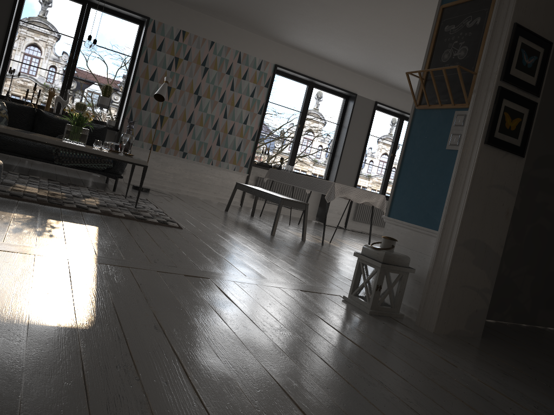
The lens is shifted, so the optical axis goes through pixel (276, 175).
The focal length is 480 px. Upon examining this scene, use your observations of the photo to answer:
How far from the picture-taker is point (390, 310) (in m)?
3.03

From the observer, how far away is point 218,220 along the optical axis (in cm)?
579

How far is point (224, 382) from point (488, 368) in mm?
1563

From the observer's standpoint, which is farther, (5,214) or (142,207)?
(142,207)

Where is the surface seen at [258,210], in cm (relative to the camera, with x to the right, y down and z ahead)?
(-34, 65, 869)

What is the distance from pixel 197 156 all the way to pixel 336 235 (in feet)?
8.77

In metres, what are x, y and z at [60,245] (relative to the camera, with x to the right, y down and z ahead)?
(-1.23, 0.40, 2.73)

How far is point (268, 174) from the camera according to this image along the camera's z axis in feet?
24.4

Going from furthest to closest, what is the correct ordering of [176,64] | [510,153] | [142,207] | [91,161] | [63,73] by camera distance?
[63,73]
[176,64]
[91,161]
[142,207]
[510,153]

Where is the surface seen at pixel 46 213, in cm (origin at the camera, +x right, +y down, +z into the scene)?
(-172, 29, 356)

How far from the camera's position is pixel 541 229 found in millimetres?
3868

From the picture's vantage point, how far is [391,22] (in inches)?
246

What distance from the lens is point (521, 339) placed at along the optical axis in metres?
3.33

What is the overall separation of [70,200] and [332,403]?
3.45 meters

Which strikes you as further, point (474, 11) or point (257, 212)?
point (257, 212)

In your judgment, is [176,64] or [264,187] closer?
[176,64]

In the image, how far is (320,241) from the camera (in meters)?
6.20

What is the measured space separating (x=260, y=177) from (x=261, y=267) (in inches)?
213

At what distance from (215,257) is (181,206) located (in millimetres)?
2863

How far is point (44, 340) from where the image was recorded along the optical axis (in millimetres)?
1517

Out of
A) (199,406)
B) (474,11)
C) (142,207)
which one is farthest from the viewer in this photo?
(142,207)

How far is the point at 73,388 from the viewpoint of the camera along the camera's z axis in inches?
50.5

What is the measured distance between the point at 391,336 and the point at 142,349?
1.45 m
